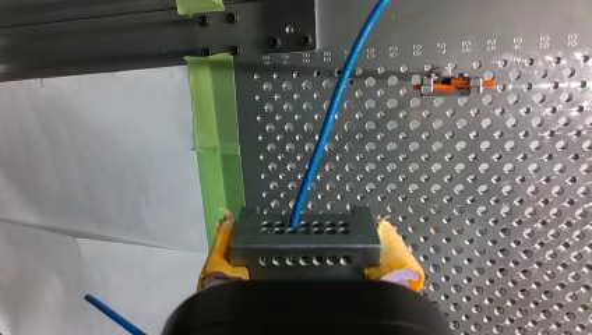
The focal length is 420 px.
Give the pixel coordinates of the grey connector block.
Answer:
[305,242]

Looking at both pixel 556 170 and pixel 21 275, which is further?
pixel 21 275

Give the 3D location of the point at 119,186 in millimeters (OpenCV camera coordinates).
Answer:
(-209, 8, 494)

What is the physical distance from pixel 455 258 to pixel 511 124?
13.4 cm

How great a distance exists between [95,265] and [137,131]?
0.634 feet

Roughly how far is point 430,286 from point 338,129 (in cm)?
18.2

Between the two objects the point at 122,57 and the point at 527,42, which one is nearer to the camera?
the point at 527,42

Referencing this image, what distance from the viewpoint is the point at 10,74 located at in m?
0.498

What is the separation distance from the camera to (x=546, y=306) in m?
0.395

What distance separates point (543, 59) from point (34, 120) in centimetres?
53.9

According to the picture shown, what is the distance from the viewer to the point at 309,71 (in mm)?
399

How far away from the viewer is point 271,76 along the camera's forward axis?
40.9 centimetres

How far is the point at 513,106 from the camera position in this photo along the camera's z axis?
36.1cm

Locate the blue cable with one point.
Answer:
(335, 105)

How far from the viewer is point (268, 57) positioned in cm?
40.5

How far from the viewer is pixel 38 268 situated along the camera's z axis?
56.8 centimetres

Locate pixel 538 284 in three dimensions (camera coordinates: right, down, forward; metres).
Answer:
(0.223, 0.097, 0.392)

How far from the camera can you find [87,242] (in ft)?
1.733

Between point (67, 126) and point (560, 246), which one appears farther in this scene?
point (67, 126)
